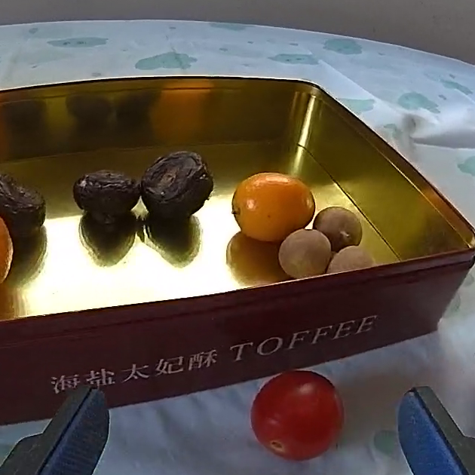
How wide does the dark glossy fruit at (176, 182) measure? 0.036 meters
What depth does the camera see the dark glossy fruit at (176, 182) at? 0.221 meters
